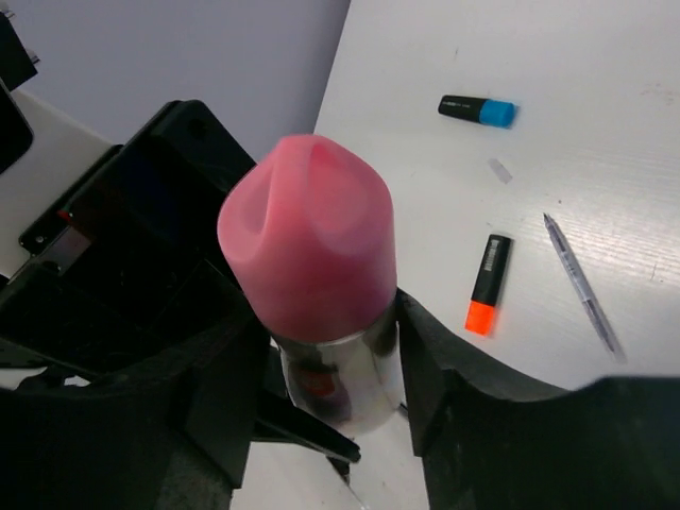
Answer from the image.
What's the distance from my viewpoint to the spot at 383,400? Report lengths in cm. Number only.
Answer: 15.3
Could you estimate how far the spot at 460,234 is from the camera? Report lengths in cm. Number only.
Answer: 48.0
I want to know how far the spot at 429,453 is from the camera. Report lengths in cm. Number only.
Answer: 8.4
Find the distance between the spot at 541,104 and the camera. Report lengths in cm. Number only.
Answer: 42.2
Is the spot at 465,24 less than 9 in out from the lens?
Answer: No
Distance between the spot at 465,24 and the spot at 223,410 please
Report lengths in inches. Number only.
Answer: 22.0
